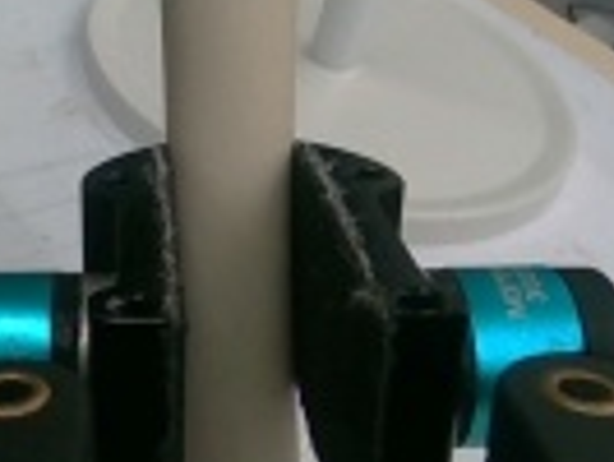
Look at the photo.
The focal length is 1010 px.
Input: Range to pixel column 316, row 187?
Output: 90 millimetres
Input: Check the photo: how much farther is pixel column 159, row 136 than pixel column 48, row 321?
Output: 282 millimetres
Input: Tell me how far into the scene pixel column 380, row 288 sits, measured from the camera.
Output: 78 millimetres
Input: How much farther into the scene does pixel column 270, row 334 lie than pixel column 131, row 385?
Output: 22 millimetres
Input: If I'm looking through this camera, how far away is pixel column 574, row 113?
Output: 439 millimetres
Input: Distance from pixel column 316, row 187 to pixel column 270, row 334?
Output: 16 millimetres
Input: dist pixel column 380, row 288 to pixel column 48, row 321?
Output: 25 millimetres
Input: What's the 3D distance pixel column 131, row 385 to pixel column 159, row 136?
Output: 289 millimetres
